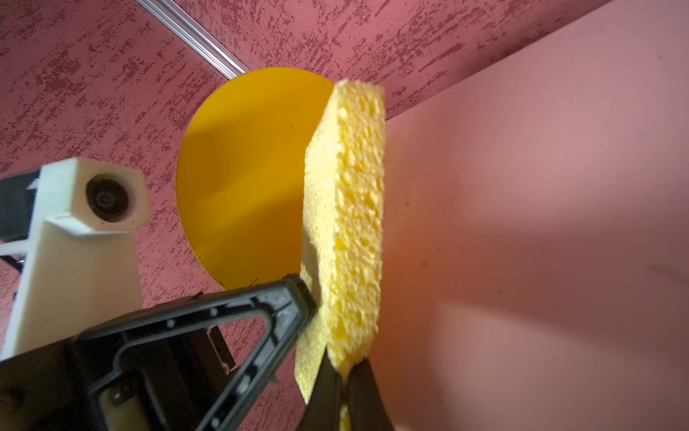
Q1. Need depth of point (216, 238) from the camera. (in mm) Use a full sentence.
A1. The distance between the camera and point (216, 238) comes out to 176 mm.

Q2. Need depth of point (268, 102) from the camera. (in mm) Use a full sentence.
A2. The distance between the camera and point (268, 102) comes out to 198 mm.

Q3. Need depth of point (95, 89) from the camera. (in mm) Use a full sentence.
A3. The distance between the camera and point (95, 89) comes out to 424 mm.

